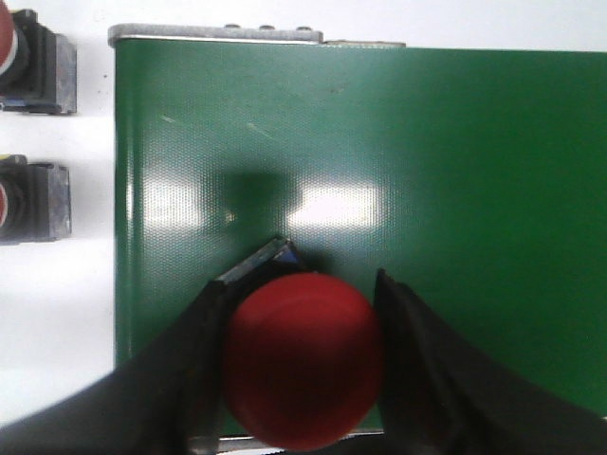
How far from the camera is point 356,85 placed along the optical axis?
181mm

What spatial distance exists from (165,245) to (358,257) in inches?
2.92

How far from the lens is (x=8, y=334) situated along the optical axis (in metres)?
0.237

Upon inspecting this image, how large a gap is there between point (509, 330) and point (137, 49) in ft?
0.589

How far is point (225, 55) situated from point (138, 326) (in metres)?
0.107

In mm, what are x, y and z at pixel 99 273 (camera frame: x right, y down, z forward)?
(-105, 33, 241)

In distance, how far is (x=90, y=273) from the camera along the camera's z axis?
24.1 cm

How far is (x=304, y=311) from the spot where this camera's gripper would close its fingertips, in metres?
0.015

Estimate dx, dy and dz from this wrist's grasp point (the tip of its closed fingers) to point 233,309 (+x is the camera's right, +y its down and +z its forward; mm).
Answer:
(-15, -10, -12)

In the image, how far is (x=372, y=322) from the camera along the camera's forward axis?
0.355ft

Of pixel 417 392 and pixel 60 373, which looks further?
pixel 60 373

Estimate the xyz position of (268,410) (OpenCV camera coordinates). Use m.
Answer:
(-0.008, 0.043, 0.101)

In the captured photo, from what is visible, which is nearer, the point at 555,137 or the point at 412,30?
the point at 555,137

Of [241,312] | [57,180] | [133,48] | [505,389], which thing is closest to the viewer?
[505,389]

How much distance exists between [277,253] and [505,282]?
93 mm

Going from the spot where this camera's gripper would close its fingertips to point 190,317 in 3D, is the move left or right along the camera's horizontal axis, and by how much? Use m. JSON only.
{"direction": "left", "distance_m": 0.022}

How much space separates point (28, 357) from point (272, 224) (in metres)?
0.156

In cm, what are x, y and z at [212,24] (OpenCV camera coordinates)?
(-4.7, -9.5, 24.2)

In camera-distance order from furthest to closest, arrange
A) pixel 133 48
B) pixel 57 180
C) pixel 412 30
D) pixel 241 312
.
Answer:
pixel 412 30 > pixel 57 180 > pixel 133 48 > pixel 241 312

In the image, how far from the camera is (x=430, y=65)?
183 millimetres

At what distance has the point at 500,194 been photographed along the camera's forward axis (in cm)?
18.7

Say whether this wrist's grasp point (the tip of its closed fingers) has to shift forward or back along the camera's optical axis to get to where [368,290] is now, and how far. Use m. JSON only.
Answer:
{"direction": "forward", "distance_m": 0.067}

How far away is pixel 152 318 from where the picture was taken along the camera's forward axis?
176 millimetres

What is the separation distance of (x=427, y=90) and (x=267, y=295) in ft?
0.379

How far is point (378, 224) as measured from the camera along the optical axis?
18.3 cm

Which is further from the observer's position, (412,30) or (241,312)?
(412,30)

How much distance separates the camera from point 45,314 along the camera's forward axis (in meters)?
0.239
